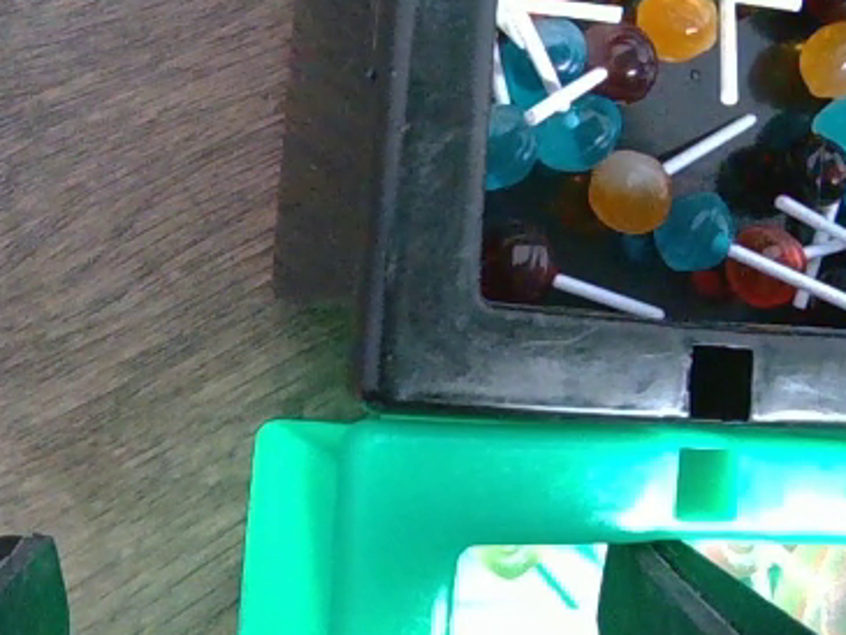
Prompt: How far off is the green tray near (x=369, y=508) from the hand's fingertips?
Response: 1.9 cm

